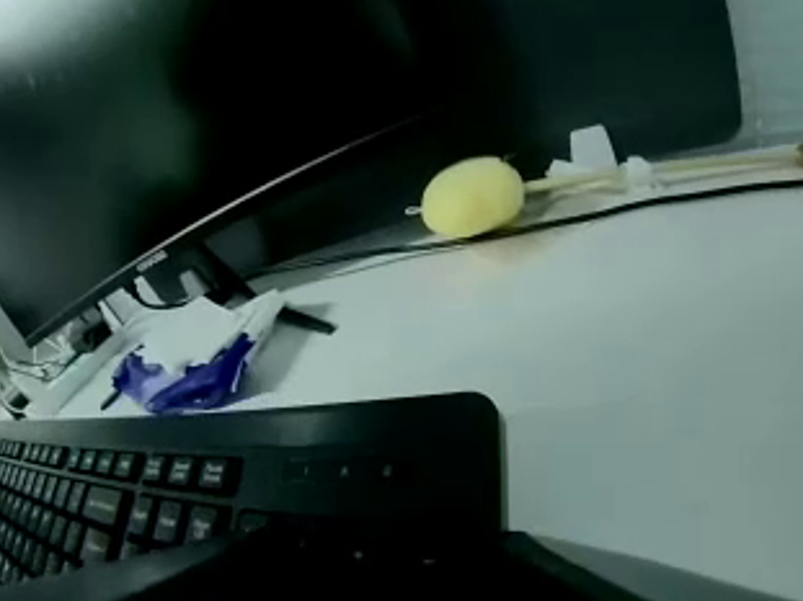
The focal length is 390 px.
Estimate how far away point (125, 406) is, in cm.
38.3
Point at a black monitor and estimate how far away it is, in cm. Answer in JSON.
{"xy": [197, 32], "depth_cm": 23.7}
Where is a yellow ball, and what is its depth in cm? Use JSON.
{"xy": [473, 197], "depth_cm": 29.9}
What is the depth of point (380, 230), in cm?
43.4
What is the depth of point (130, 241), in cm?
34.4
